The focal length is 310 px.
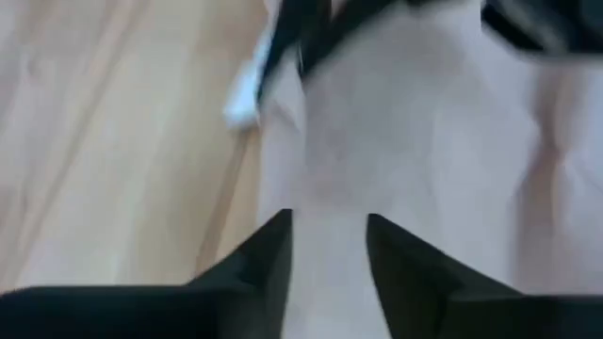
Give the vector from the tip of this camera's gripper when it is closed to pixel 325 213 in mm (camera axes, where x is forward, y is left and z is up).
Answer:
(67, -3, -6)

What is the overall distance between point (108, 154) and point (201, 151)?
4.4cm

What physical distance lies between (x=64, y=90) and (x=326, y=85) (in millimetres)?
135

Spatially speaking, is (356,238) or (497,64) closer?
(356,238)

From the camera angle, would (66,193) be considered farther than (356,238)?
No

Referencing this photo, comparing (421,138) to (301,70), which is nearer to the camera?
(301,70)

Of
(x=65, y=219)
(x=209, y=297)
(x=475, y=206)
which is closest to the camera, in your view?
(x=209, y=297)

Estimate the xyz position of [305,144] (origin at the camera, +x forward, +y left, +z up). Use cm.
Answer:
(17.6, -0.2, 1.5)

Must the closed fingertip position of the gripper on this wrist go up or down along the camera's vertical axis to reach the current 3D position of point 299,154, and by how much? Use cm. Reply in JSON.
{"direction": "up", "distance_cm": 2.7}

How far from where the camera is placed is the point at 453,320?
0.056 metres

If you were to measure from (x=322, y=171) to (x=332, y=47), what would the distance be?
78 mm

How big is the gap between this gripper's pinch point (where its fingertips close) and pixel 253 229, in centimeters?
6.8

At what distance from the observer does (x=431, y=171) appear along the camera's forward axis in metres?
0.196

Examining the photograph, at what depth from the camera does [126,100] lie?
154 millimetres

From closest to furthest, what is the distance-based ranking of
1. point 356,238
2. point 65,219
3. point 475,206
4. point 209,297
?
point 209,297
point 65,219
point 356,238
point 475,206

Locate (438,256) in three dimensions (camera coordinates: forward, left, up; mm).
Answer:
(72, -32, -21)

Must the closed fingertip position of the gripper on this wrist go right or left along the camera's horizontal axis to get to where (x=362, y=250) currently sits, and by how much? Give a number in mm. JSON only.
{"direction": "right", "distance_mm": 25}

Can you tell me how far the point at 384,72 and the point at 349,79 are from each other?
0.026 metres

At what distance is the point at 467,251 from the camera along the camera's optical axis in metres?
0.199

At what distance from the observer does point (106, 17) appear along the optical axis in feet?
0.505

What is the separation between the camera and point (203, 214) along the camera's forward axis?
6.27 inches

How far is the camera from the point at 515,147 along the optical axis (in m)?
0.215

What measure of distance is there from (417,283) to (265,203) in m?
0.110

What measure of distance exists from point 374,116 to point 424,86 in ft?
0.142

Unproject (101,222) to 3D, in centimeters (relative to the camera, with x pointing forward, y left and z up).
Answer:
(14.7, 9.7, -2.5)

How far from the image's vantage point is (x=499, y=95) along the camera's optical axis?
214 millimetres

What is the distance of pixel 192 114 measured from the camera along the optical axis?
16.1 centimetres
